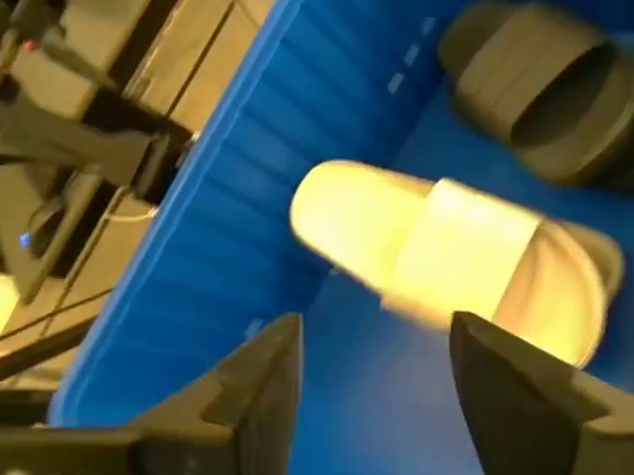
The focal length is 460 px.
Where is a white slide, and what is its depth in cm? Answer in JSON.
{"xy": [458, 258], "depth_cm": 28.1}
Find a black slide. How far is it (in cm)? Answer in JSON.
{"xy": [586, 93], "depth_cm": 29.6}
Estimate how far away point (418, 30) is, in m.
0.398
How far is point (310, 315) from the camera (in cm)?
48.9
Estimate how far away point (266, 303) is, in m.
0.422
